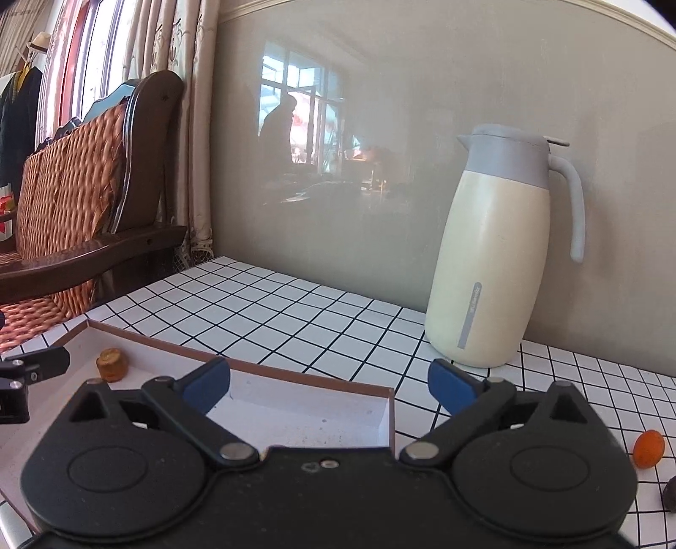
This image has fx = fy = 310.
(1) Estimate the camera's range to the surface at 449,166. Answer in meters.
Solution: 0.42 m.
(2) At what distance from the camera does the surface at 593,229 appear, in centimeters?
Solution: 34 cm.
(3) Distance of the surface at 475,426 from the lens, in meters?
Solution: 0.06 m.
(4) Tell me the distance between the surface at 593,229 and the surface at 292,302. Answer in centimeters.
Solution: 48 cm.
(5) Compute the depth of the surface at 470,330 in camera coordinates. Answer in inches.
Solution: 13 in.
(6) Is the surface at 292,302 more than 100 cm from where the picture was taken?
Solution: No.
